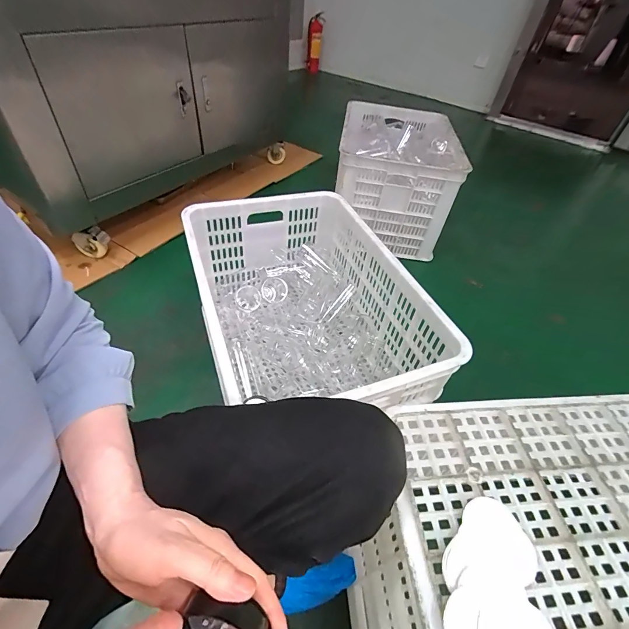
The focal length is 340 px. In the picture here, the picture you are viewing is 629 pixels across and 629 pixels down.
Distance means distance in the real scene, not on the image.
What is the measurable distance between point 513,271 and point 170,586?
61.80 inches

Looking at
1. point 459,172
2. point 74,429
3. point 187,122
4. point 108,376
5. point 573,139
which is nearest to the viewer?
point 74,429

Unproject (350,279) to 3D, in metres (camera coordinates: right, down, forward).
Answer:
(0.099, -0.097, 0.944)

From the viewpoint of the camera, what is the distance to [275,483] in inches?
12.12

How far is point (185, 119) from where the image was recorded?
3.610 ft

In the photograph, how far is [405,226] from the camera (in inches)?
46.10

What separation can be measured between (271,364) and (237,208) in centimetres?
39.8

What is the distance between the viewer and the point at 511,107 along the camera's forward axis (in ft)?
7.54

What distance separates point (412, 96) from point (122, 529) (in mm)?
2804

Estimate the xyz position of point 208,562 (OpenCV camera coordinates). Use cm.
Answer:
(-7.4, 17.4, 24.0)

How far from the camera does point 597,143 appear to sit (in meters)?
1.96

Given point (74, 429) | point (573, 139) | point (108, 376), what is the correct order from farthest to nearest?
1. point (573, 139)
2. point (108, 376)
3. point (74, 429)

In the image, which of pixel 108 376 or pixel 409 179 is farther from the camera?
pixel 409 179

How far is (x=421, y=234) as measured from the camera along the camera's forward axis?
3.865ft

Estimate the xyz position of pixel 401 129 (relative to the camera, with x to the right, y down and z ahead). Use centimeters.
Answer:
(32.6, -69.8, 129.0)

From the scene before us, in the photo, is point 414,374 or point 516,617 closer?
point 516,617

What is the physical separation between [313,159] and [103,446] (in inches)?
68.62

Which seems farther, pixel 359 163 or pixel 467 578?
pixel 359 163

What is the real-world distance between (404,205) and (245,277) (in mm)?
567

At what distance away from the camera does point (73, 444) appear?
303mm

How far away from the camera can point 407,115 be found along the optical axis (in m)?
1.32

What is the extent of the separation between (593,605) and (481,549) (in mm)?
108

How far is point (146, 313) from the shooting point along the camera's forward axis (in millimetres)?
996
